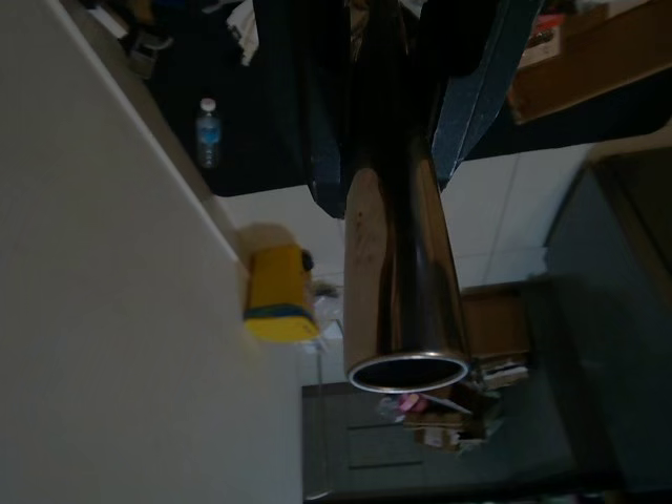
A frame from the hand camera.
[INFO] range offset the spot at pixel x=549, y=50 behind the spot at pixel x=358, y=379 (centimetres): 75
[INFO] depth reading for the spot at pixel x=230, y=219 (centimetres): 127
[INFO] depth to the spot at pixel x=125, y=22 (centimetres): 76
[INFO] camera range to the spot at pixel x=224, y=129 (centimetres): 97
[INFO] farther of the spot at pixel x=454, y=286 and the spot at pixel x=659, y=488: spot at pixel x=659, y=488
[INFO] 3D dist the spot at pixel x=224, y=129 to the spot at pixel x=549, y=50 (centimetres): 72
